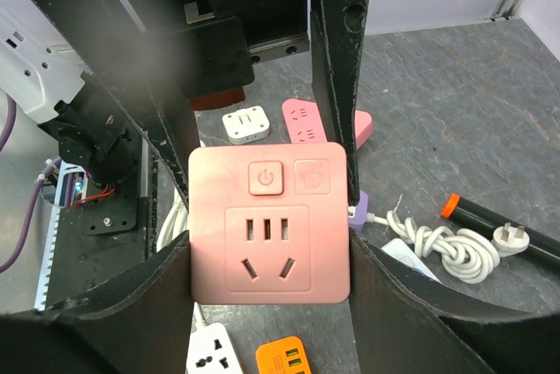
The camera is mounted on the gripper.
Viewing this photo on a small screen that starts at the top and scrolls down, which of the pink cube power socket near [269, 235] or the white plug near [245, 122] comes into view first?
The white plug

If you pan a magnifier downward starting at the photo's top edge, which of the pink cube power socket or the white plug does it pass over first?
The white plug

After exchanging the positions of the white plug and the pink cube power socket, would the camera see the pink cube power socket as the more distant of the two?
Yes

